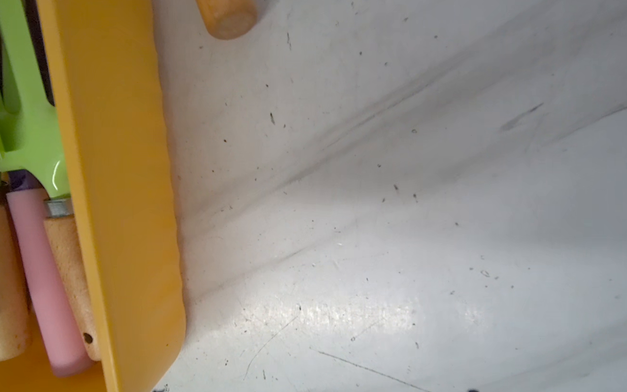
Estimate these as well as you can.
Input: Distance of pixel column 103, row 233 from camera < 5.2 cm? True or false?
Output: False
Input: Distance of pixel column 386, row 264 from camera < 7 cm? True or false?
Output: False
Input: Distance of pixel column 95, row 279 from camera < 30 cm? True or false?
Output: True
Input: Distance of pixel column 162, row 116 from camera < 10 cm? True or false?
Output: False
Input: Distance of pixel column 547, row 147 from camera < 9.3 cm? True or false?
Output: False
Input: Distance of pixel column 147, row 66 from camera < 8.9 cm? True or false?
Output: False
